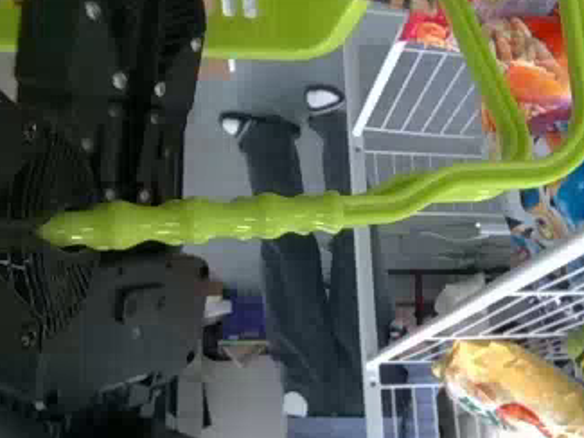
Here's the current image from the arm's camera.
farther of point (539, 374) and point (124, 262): Point (539, 374).
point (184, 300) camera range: 256 millimeters.
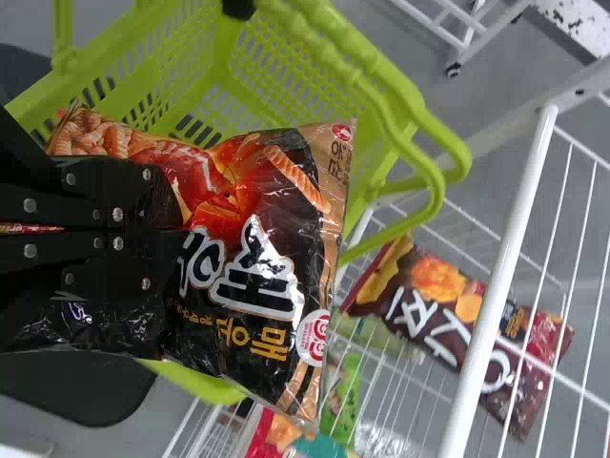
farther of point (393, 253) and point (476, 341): Point (393, 253).
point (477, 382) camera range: 192 millimeters.
